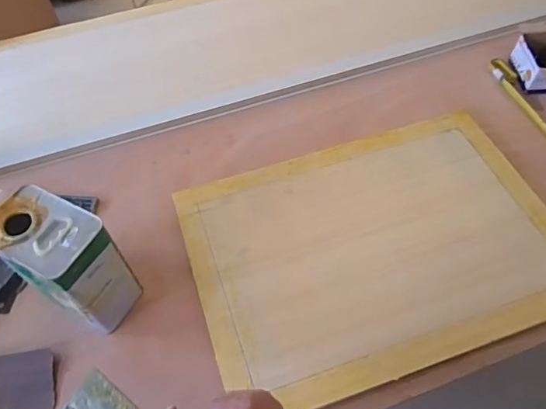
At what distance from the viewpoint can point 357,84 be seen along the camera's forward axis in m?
1.088

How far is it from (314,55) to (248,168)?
0.623 m

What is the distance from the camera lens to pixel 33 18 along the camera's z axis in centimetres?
222.3

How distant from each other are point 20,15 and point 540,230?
236.1cm

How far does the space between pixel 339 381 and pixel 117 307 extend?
1.245ft

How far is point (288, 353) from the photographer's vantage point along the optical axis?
2.381 ft

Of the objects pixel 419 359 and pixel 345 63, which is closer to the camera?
pixel 419 359

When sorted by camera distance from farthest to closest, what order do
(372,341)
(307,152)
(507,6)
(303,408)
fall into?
(507,6)
(307,152)
(372,341)
(303,408)

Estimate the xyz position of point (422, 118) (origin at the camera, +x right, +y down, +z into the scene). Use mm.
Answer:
(354, -203, 1054)

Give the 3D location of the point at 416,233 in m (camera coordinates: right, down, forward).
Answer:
(0.275, 0.055, 0.856)

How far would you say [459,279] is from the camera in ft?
2.635

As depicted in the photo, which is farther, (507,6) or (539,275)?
(507,6)

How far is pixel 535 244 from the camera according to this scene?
0.822 m

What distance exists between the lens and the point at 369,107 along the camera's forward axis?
3.470 ft

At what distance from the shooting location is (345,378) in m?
0.696

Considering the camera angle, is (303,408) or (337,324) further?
(337,324)

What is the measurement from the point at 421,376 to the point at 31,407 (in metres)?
0.626

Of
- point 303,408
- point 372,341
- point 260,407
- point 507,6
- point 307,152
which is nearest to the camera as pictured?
point 260,407

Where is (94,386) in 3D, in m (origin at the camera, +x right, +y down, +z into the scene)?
(-0.290, 0.297, 0.718)

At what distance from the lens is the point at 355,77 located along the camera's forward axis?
1091 mm

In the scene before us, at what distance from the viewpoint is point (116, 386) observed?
71.8 centimetres

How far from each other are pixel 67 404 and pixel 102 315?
0.487 ft

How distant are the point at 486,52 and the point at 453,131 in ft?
1.004
